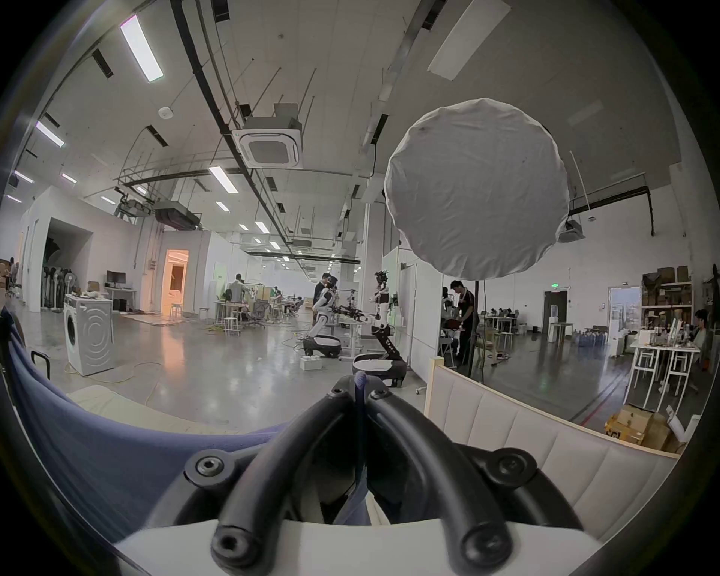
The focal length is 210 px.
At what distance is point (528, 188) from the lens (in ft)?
2.024

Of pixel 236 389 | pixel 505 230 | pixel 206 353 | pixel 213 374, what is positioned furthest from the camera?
pixel 206 353

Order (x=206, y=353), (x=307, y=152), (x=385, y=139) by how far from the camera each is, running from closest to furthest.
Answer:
(x=206, y=353), (x=385, y=139), (x=307, y=152)

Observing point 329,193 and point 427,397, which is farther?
point 329,193

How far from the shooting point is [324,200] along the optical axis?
25.348 ft

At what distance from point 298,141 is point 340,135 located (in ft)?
9.057

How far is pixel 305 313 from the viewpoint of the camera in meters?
6.868

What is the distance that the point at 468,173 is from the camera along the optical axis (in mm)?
697

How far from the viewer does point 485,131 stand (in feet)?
1.851

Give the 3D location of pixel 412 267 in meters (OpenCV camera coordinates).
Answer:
(0.910, -0.352, 3.619)

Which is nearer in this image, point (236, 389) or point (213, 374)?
point (236, 389)

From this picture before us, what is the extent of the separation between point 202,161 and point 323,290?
5844 mm

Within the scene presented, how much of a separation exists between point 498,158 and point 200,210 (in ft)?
27.878

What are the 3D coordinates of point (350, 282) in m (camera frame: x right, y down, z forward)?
(-0.333, -0.210, 7.424)

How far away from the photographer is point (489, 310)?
7.374 m

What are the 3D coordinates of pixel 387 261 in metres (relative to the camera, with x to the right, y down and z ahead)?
(0.574, -0.570, 4.503)

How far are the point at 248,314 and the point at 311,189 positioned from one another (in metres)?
4.830

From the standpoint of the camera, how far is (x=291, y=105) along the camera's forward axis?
11.282 ft

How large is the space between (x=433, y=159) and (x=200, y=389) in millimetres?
2898

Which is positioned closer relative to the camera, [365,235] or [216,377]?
[216,377]

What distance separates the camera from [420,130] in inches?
26.07

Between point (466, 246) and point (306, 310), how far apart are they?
6535 millimetres

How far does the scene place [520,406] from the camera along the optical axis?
44.4 cm
